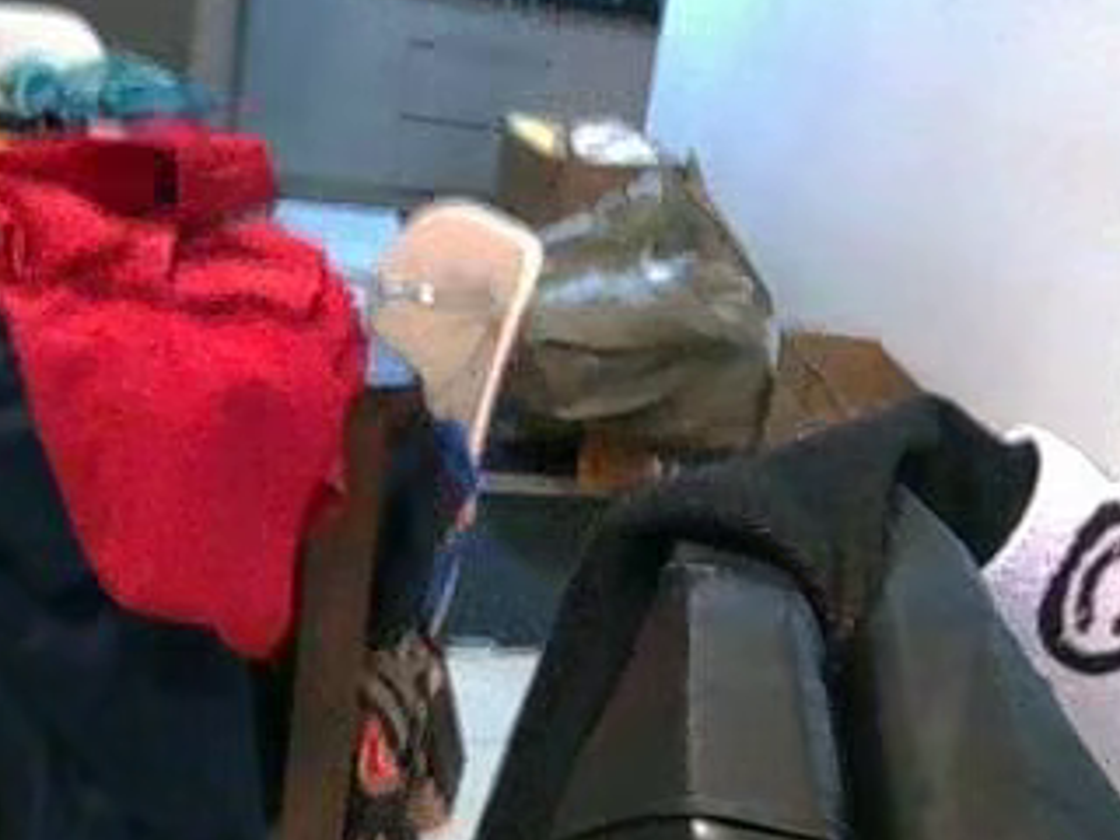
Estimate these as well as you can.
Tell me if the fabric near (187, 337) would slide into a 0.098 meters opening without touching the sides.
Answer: No
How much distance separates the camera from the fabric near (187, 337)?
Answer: 0.701 meters
